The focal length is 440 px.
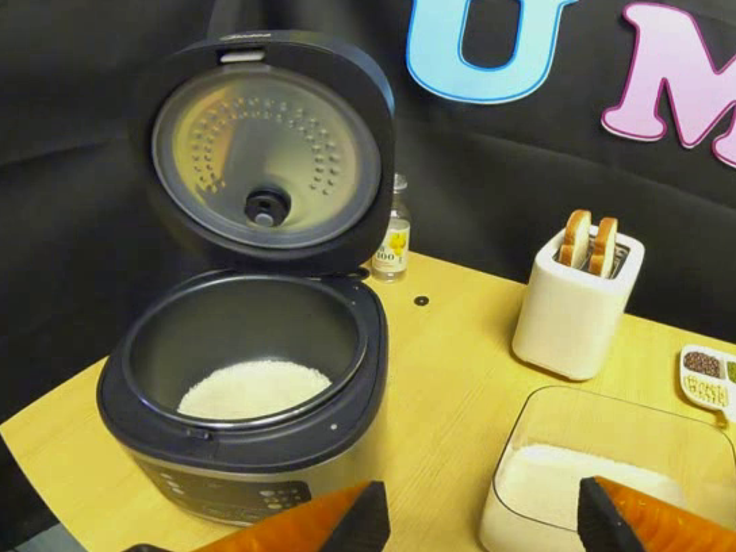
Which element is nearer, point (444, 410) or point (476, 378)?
point (444, 410)

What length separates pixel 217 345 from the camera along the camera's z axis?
16.62 inches

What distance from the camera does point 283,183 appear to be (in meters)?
0.369

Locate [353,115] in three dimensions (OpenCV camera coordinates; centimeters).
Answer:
(-1.6, -13.1, 29.6)

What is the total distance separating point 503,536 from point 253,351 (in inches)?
12.26

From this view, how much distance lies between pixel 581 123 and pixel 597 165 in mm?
90

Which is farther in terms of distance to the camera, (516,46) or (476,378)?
(516,46)

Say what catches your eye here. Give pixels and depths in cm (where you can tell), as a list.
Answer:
- rice cooker (244, 403): 38.5 cm
- clear rice container (614, 464)
- toaster (571, 305): 45.4 cm

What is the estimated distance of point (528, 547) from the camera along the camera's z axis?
24.5 centimetres

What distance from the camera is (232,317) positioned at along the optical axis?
42.1 cm

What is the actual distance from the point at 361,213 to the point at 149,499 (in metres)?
0.371

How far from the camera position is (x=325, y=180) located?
1.176ft

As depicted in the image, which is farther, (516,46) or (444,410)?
(516,46)

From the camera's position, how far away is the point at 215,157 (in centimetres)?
35.3

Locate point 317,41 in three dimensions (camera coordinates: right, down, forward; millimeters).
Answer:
(-46, -178, 254)

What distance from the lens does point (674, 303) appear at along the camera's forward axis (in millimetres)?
654

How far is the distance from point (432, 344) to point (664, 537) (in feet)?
1.662

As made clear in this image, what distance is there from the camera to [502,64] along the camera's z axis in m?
0.661
